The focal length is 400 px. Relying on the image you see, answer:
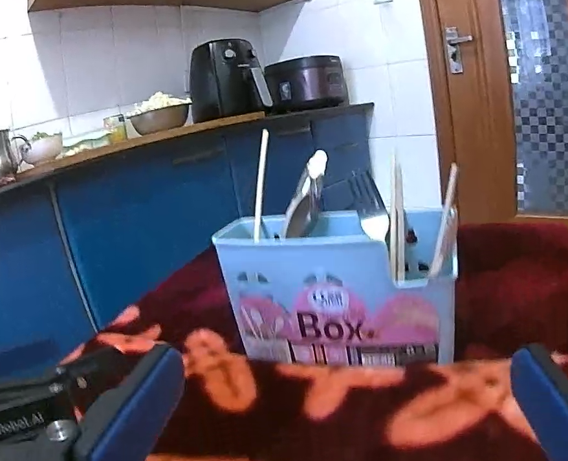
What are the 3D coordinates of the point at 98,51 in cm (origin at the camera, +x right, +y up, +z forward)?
(-65.3, 59.9, 115.1)

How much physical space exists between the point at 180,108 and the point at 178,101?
0.089 feet

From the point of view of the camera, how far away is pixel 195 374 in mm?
326

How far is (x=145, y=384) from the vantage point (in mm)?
92

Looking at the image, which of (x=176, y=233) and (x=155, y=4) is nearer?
(x=176, y=233)

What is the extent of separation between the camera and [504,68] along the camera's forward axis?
1158mm

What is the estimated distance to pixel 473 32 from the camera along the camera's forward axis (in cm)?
117.8

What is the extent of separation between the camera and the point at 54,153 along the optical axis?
0.851 metres

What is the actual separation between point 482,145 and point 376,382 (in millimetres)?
1293

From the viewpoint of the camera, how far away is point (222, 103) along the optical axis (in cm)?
120.6

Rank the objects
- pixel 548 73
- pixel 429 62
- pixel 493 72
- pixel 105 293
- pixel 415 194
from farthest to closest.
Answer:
pixel 415 194 > pixel 429 62 > pixel 493 72 > pixel 548 73 > pixel 105 293

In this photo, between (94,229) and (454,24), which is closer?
(94,229)

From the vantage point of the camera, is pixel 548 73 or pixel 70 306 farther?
pixel 548 73

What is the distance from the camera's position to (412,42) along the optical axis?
1.337m

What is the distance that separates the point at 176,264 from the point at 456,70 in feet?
3.789

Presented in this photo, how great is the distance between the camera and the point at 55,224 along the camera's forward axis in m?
0.666

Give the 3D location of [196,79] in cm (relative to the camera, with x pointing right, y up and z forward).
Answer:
(-31.0, 50.6, 126.0)

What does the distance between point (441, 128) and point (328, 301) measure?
1296 millimetres

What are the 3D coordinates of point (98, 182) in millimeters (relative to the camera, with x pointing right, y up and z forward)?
(-375, 94, 730)

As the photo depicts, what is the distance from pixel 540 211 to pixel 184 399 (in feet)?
4.624

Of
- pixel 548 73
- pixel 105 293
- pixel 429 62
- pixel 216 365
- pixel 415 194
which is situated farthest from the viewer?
pixel 415 194

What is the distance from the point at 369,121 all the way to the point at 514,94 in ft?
1.976

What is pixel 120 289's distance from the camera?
0.783m
